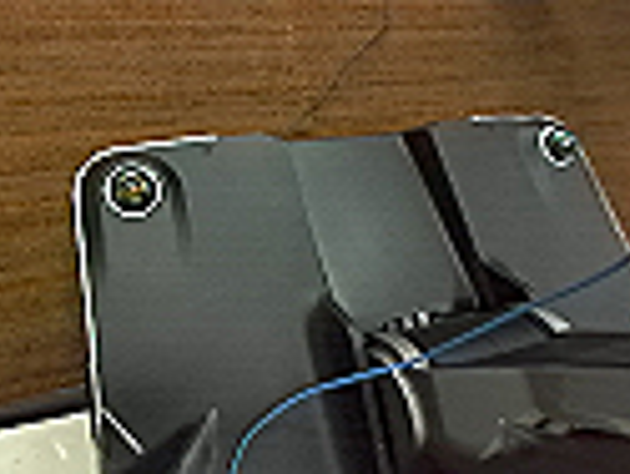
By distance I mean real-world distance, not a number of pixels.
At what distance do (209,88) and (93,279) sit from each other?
0.450 metres

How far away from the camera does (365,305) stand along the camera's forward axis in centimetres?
50.4

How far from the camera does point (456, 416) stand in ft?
1.119

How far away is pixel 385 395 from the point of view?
38.1cm

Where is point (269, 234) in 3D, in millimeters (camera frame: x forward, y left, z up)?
(465, 47, 3)

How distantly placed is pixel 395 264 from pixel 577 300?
8.93 inches

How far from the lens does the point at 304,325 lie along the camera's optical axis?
0.441 metres

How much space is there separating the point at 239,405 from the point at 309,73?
1.602 ft

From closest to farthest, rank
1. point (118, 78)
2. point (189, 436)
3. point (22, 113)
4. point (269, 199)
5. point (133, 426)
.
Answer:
point (189, 436) → point (133, 426) → point (269, 199) → point (22, 113) → point (118, 78)

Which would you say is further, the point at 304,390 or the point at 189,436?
the point at 304,390

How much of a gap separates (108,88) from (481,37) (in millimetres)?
648

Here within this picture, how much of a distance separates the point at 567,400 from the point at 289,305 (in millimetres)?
244

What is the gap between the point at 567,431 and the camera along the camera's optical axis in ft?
0.893

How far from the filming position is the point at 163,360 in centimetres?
39.9

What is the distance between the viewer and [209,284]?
0.432 meters

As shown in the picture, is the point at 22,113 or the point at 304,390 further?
the point at 22,113

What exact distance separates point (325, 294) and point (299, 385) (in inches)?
3.60

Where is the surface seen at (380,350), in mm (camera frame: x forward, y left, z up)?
(399, -56, -98)

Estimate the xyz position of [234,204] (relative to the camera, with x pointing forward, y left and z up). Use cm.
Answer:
(46.7, 8.4, 3.4)

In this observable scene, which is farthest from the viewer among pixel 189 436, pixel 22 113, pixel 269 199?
pixel 22 113

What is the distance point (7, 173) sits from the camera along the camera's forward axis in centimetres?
52.3

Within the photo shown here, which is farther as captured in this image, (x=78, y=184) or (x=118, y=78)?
(x=118, y=78)

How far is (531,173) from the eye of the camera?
24.20 inches
